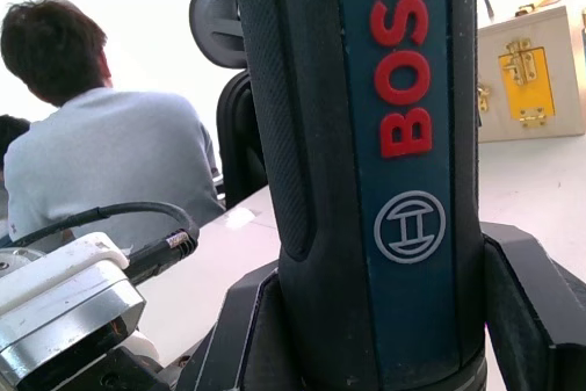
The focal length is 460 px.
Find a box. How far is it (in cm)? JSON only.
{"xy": [545, 60], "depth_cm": 46.1}
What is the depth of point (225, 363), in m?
0.06
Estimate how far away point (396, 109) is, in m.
0.06
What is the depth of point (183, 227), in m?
0.18
